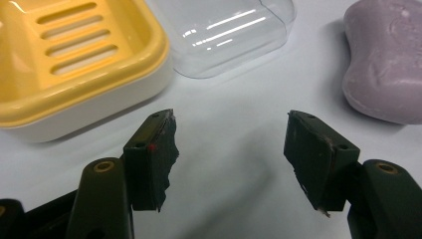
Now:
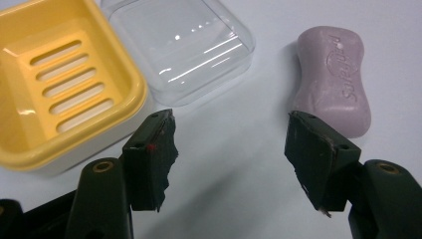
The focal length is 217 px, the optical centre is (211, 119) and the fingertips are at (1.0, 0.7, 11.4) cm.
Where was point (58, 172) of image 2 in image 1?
[48, 140]
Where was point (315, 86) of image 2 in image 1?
[378, 56]
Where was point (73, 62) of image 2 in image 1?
[85, 24]
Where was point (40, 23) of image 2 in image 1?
out of view
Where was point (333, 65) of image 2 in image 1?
[400, 33]
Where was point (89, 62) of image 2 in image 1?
[102, 24]
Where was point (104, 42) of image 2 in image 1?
[122, 0]
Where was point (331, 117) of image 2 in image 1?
[403, 91]
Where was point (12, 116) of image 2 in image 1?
[9, 74]
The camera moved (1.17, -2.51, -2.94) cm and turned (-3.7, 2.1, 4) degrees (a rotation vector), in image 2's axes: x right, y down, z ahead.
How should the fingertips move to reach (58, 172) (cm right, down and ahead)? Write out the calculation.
Same point in image 1: (48, 140)
Lens distortion: small
Without the rotation = (48, 140) rotated by (3.7, -2.1, -4) degrees = (38, 138)
Disparity in y = 138 - 172 = -34 px
Pixels from centre = 138 - 119 = 19 px
Depth = (focal length · move down - pixels from centre · move ahead) / disparity = (217 · (-2.51) - 19 · (-2.94)) / (-34) = (-544.67 - (-55.86)) / (-34) = -488.81 / (-34) = 14.4 cm
Right of the camera ≈ -10.3 cm
Down from the camera ≈ 3.6 cm
Offset = (right, down, depth) - fingertips = (-10.3, 3.6, 14.4) - (1.0, 0.7, 11.4) = (-11.3, 2.9, 3.0) cm
Between the fingers? no
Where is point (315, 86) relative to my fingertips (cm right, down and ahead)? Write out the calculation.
Same point in image 1: (378, 56)
Lens distortion: small
Without the rotation = (378, 56) rotated by (3.7, -2.1, -4) degrees = (364, 31)
Disparity in y = 31 - 86 = -55 px
Pixels from centre = 31 - 119 = -88 px
Depth = (focal length · move down - pixels from centre · move ahead) / disparity = (217 · (-2.51) - (-88) · (-2.94)) / (-55) = (-544.67 - 258.72) / (-55) = -803.39 / (-55) = 14.6 cm
Right of the camera = (x - centre x) · depth / focal length = (315 - 211) · 14.6 / 217 = 7.0 cm
Down from the camera = (y - centre y) · depth / focal length = (86 - 119) · 14.6 / 217 = -2.2 cm
Offset = (right, down, depth) - fingertips = (7.0, -2.2, 14.6) - (1.0, 0.7, 11.4) = (6.0, -2.9, 3.2) cm
Between the fingers? no
